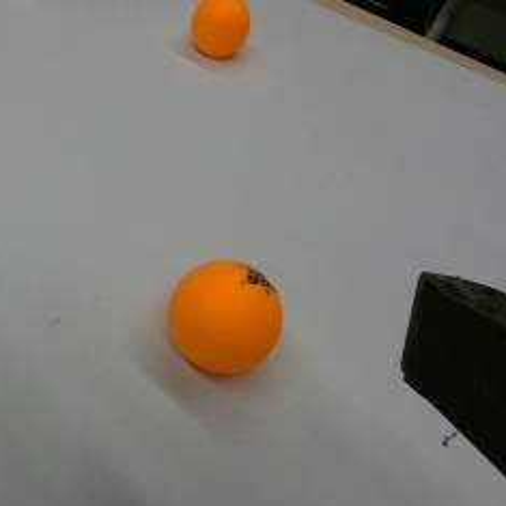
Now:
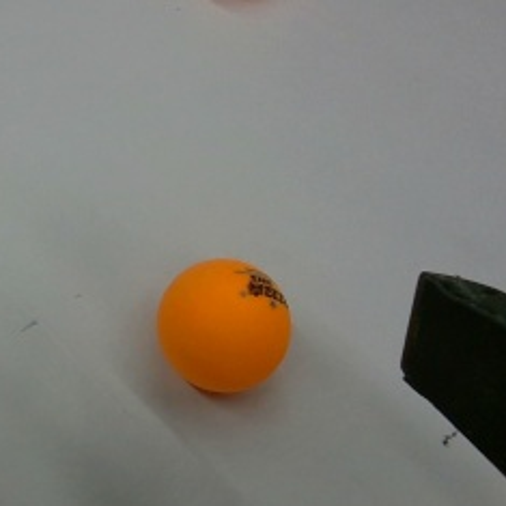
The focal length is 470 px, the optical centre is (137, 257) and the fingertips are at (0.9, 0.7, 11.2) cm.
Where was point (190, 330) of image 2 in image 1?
[196, 315]
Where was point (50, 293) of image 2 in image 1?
[69, 296]
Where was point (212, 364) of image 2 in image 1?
[217, 343]
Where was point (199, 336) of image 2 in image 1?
[206, 319]
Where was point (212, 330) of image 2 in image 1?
[217, 313]
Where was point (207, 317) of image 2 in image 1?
[213, 302]
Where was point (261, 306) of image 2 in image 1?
[258, 293]
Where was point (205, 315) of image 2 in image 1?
[211, 301]
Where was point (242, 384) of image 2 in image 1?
[241, 363]
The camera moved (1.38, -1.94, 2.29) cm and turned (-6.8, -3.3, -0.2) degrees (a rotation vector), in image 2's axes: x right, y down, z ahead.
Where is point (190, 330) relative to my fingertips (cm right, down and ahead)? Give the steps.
Same point in image 1: (196, 315)
Lens distortion: small
With the camera's turn undone = (196, 315) rotated by (6.8, 3.3, 0.2) degrees = (223, 259)
Parallax in y = 259 - 330 = -71 px
Pixels from centre = 259 - 257 = 2 px
Depth = (focal length * move down - pixels from centre * move ahead) / parallax = (470 * (-1.94) - 2 * 2.29) / (-71) = (-911.8 - 4.58) / (-71) = -916.38 / (-71) = 12.9 cm
Right of the camera = (x - centre x) * depth / focal length = (190 - 137) * 12.9 / 470 = 1.5 cm
Down from the camera = (y - centre y) * depth / focal length = (330 - 257) * 12.9 / 470 = 2.0 cm
Offset = (right, down, depth) - fingertips = (1.5, 2.0, 12.9) - (0.9, 0.7, 11.2) = (0.6, 1.3, 1.7) cm
Is that point where the fingertips would close? maybe
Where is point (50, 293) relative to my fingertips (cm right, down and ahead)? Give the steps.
Same point in image 1: (69, 296)
Lens distortion: small
With the camera's turn undone = (69, 296) rotated by (6.8, 3.3, 0.2) degrees = (97, 240)
Parallax in y = 240 - 293 = -53 px
Pixels from centre = 240 - 257 = -17 px
Depth = (focal length * move down - pixels from centre * move ahead) / parallax = (470 * (-1.94) - (-17) * 2.29) / (-53) = (-911.8 - (-38.93)) / (-53) = -872.87 / (-53) = 16.5 cm
Right of the camera = (x - centre x) * depth / focal length = (50 - 137) * 16.5 / 470 = -3.1 cm
Down from the camera = (y - centre y) * depth / focal length = (293 - 257) * 16.5 / 470 = 1.3 cm
Offset = (right, down, depth) - fingertips = (-3.1, 1.3, 16.5) - (0.9, 0.7, 11.2) = (-4.0, 0.6, 5.3) cm
Is that point where the fingertips would close? no
